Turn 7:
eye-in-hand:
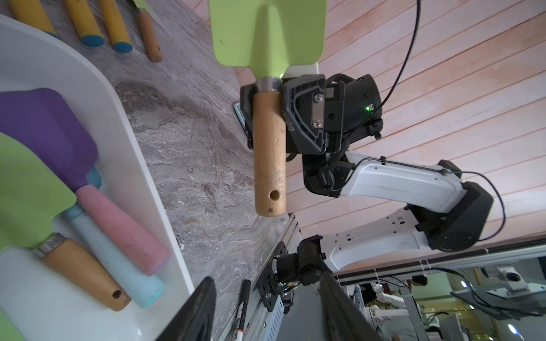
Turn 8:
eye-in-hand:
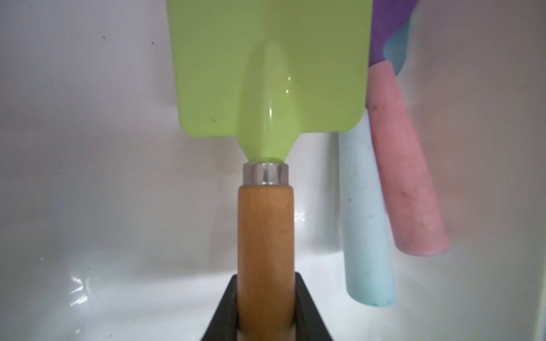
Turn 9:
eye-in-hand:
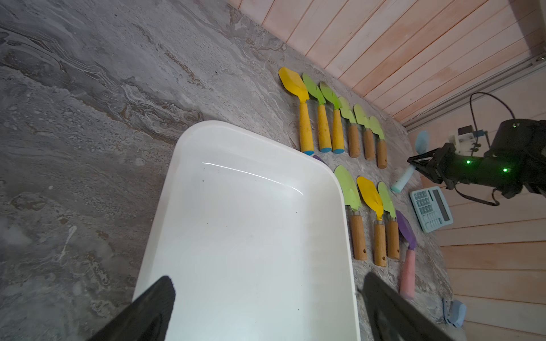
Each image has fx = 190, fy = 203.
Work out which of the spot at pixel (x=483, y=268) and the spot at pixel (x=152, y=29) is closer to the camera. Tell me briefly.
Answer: The spot at pixel (x=152, y=29).
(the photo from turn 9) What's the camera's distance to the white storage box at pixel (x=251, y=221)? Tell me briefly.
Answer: It's roughly 10.8 inches from the lens.
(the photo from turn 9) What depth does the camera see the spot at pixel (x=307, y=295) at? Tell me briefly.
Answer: I'd say 11.2 inches.
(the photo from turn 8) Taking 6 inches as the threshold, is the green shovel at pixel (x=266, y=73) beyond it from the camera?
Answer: No.
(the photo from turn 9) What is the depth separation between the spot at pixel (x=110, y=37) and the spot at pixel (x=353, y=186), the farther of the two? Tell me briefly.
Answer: About 6.9 inches.
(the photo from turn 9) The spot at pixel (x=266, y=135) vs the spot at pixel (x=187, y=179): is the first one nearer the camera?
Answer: No.
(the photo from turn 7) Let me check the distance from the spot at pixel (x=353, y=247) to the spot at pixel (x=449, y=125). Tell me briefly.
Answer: About 20.0 inches apart.
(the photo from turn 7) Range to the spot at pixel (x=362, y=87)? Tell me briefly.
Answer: Looks like 9.2 inches.
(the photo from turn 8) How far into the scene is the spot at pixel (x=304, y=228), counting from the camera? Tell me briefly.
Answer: Around 5.1 inches.
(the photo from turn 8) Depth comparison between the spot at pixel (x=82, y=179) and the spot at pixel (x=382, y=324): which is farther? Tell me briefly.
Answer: Probably the spot at pixel (x=382, y=324).
